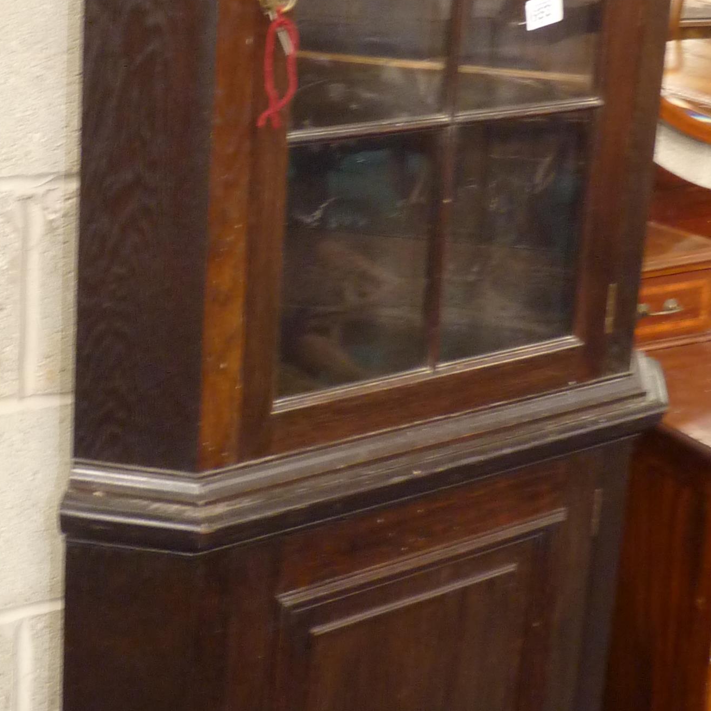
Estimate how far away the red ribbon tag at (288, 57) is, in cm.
141.1
